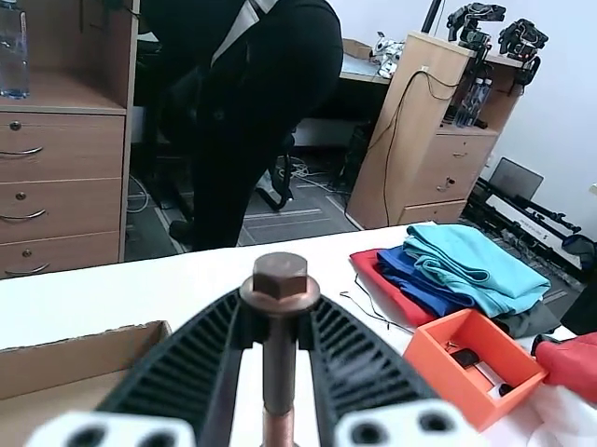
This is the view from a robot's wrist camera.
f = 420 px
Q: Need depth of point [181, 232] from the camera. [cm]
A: 192.6 cm
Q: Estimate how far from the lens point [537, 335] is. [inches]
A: 21.2 in
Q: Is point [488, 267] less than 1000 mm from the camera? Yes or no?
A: Yes
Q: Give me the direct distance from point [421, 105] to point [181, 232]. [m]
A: 1.318 m
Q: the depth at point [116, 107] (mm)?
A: 1415 mm
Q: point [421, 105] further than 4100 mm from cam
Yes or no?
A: No
